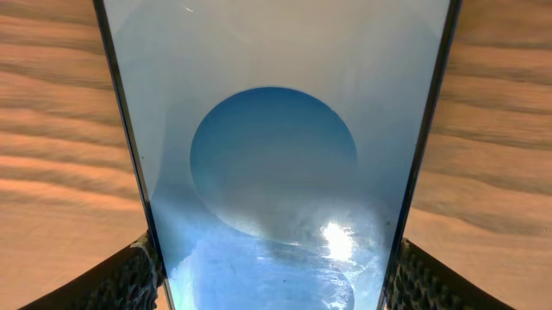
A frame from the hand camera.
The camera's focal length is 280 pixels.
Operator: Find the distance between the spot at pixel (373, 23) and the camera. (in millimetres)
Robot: 62 millimetres
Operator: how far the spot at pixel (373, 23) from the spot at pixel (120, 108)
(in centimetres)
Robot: 8.3 centimetres
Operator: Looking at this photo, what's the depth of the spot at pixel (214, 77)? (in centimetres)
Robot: 6.8 centimetres
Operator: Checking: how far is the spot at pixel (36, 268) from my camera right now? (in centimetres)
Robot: 13.2 centimetres
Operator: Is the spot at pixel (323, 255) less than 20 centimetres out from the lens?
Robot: yes
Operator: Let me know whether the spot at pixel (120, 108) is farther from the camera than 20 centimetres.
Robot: no
